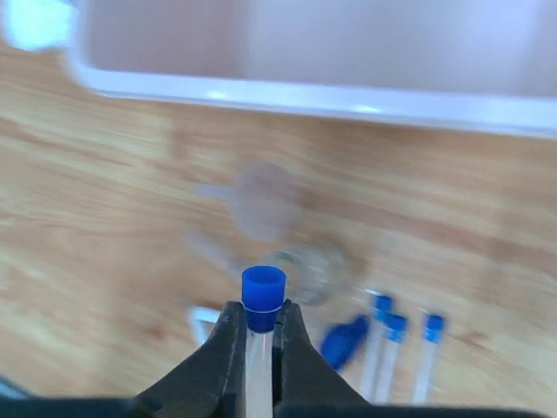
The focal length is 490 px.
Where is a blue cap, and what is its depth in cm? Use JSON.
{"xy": [261, 278], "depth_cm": 13.8}
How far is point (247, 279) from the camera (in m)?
0.14
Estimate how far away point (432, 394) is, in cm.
34.7
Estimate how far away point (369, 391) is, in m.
0.36
